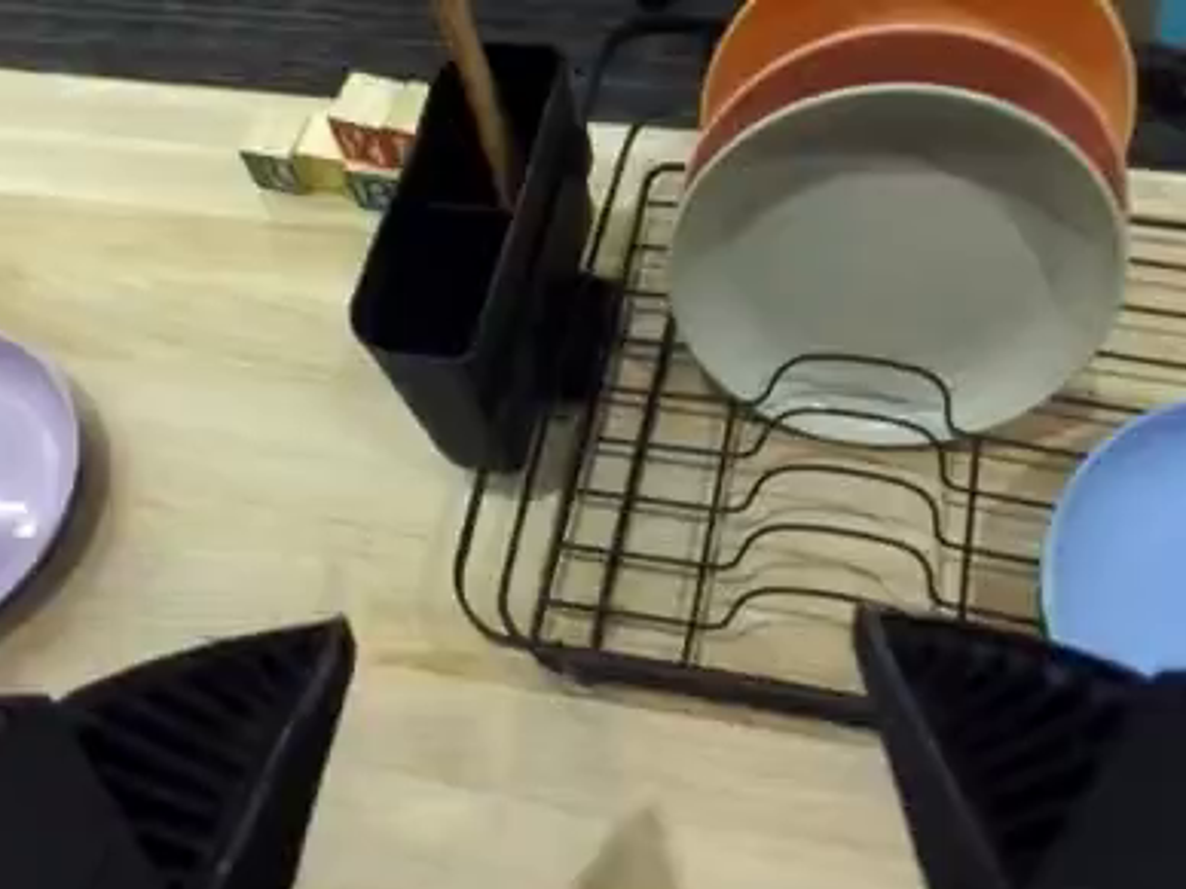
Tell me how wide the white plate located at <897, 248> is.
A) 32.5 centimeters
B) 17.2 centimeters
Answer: B)
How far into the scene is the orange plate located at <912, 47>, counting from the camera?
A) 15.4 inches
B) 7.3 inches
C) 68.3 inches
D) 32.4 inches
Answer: A)
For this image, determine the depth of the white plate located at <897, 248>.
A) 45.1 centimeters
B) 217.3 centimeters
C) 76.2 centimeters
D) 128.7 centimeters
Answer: A)
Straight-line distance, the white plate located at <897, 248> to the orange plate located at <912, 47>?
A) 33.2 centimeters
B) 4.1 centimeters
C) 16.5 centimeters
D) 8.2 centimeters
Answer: D)
